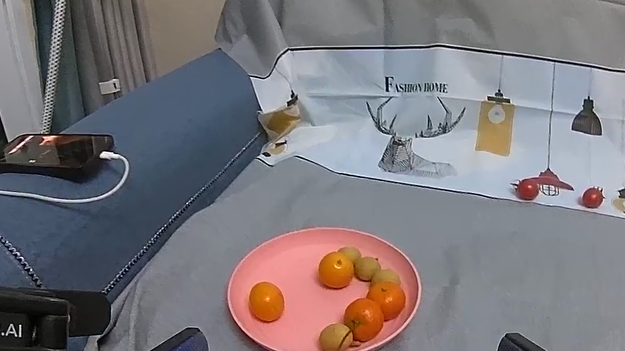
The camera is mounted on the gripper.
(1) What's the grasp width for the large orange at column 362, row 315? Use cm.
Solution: 3.4 cm
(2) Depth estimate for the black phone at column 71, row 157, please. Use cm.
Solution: 41.0 cm
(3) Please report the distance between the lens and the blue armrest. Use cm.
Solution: 57.6 cm
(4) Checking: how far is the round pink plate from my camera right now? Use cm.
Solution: 51.3 cm
